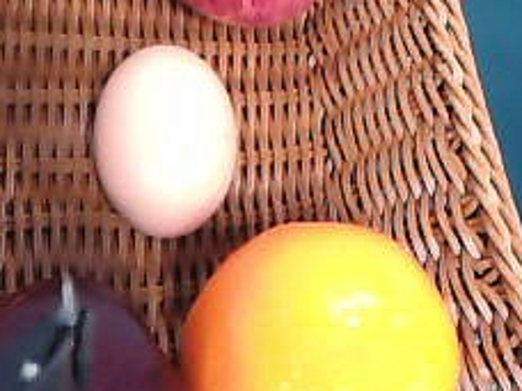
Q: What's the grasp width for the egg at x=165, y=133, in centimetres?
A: Around 4.3 cm, I'd say.
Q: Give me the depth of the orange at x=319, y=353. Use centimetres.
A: Roughly 27.0 cm.
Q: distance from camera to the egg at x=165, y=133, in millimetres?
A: 309 mm, roughly.
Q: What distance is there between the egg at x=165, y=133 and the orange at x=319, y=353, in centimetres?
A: The distance is about 8.2 cm.
